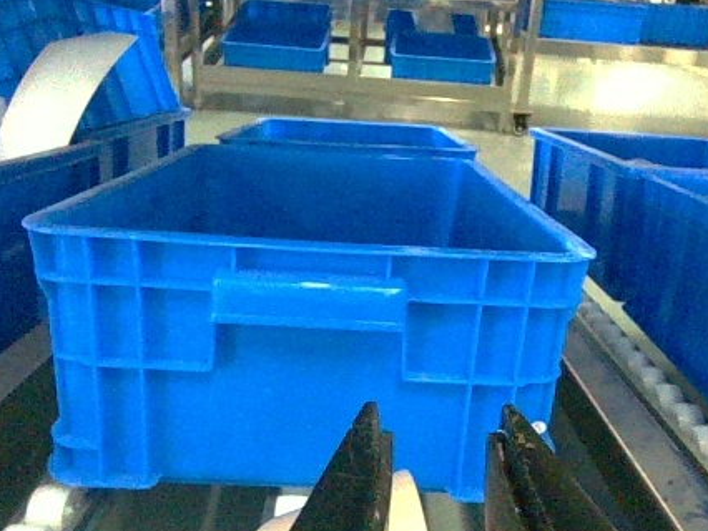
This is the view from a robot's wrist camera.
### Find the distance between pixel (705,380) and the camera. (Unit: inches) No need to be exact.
It's roughly 22 inches from the lens.

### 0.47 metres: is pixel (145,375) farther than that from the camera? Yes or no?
no

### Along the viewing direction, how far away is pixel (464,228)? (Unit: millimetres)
696 millimetres.

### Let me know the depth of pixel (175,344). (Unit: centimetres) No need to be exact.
37 centimetres, roughly.

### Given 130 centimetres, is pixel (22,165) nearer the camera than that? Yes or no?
yes

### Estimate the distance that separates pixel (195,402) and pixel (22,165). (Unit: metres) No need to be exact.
0.29 metres or so.

